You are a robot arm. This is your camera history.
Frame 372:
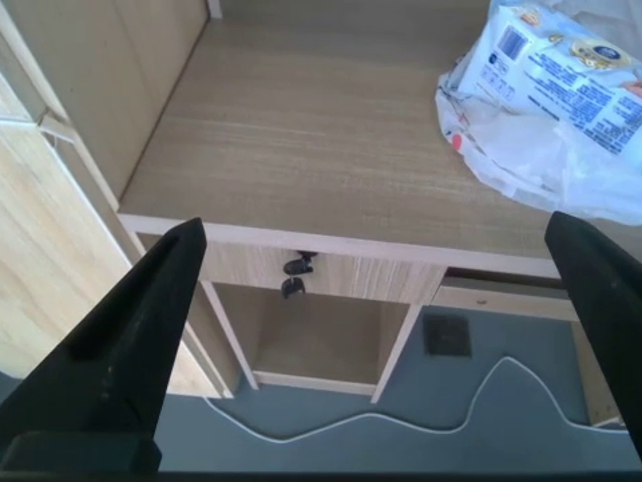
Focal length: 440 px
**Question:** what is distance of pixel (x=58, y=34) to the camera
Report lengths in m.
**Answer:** 0.311 m

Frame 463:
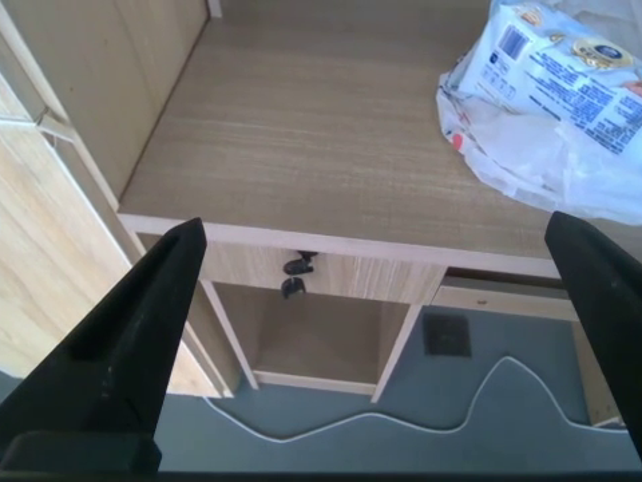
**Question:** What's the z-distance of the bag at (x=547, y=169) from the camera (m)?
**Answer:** 0.368 m

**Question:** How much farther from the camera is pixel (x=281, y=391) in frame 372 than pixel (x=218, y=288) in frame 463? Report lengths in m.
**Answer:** 0.394 m

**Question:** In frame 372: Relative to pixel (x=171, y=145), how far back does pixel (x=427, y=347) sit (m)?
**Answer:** 0.602 m

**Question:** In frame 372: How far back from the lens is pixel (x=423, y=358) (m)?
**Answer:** 1.041 m

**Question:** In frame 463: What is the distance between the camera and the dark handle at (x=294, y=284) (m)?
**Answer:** 0.459 m

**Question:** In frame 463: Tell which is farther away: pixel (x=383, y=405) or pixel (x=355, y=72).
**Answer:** pixel (x=383, y=405)

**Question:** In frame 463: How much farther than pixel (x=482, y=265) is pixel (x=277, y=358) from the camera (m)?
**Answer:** 0.501 m

